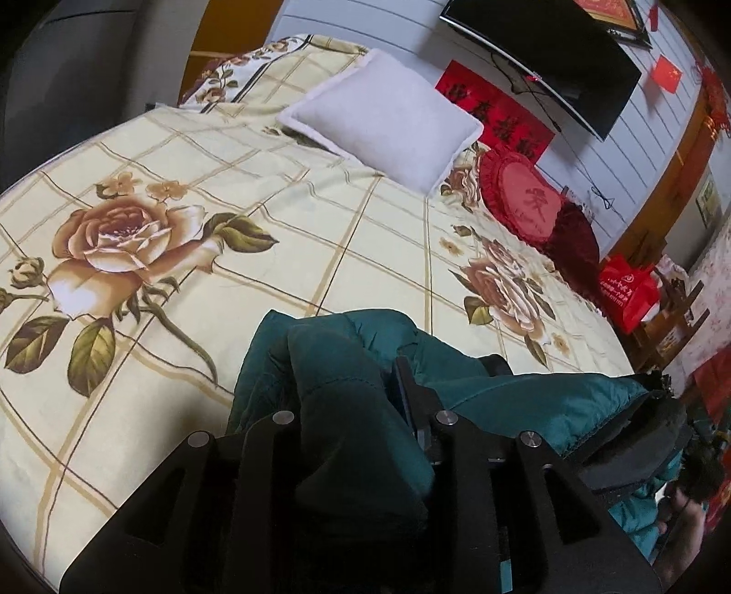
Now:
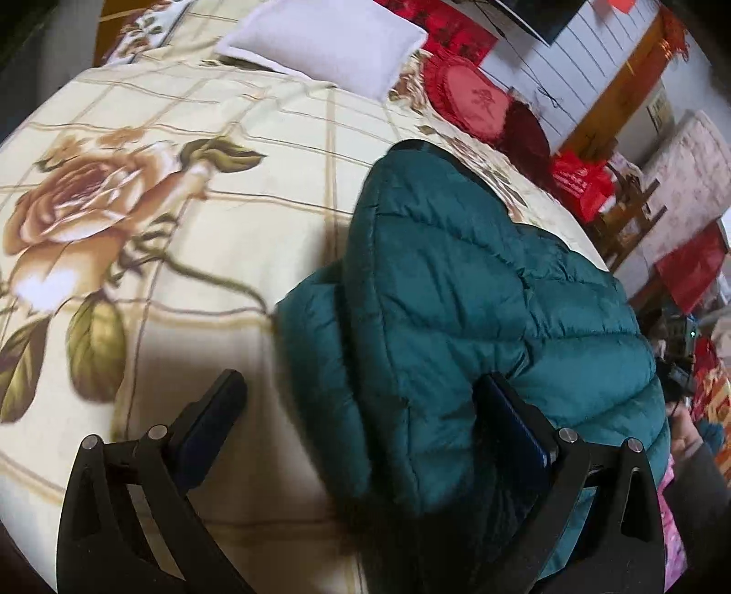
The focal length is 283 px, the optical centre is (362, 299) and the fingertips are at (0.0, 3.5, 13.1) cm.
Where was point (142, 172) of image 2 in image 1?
[171, 231]
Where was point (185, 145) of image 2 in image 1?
[213, 215]
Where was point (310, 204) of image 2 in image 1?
[298, 298]
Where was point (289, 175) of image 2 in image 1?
[291, 266]
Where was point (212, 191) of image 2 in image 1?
[218, 266]
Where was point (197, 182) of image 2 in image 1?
[205, 256]
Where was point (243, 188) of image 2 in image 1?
[244, 270]
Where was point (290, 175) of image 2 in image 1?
[291, 266]
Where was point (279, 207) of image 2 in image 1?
[267, 296]
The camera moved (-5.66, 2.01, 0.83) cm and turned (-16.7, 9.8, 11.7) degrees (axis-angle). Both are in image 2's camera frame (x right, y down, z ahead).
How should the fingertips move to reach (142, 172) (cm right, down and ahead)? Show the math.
Match in image 1: (171, 231)
Lens distortion: too large to triangulate
Depth by eye ≈ 14.5 cm
Right of the camera ≈ -16.2 cm
Down from the camera ≈ -9.3 cm
From the fingertips = (right, down, depth) - fingertips = (-16.2, -9.3, 14.5) - (0.0, 3.5, 13.1) = (-16.2, -12.8, 1.4) cm
Between the fingers? no
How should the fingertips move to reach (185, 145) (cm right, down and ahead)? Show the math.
Match in image 1: (213, 215)
Lens distortion: too large to triangulate
Depth by eye ≈ 17.7 cm
Right of the camera ≈ -14.9 cm
Down from the camera ≈ -12.9 cm
From the fingertips = (right, down, depth) - fingertips = (-14.9, -12.9, 17.7) - (0.0, 3.5, 13.1) = (-14.9, -16.4, 4.6) cm
Between the fingers? no
